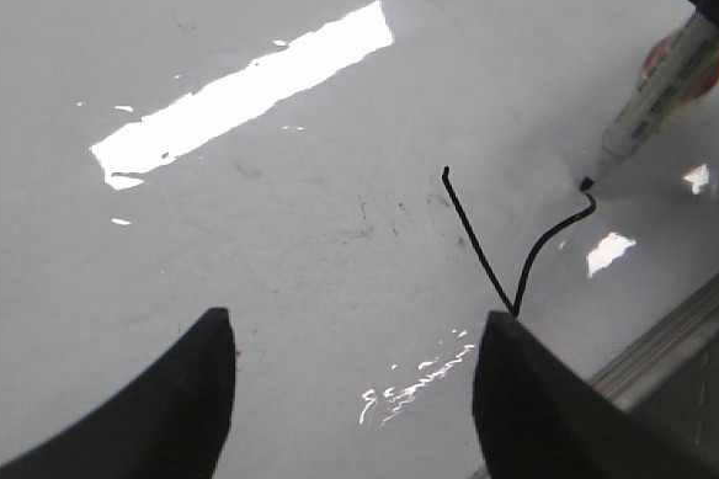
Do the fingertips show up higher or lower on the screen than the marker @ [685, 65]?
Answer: lower
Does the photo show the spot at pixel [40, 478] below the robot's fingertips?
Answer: yes
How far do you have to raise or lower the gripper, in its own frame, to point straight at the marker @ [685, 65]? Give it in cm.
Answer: 3.1 cm up
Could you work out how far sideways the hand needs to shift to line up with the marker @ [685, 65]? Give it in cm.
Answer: 12.7 cm right
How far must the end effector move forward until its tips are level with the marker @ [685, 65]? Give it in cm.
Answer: 13.4 cm
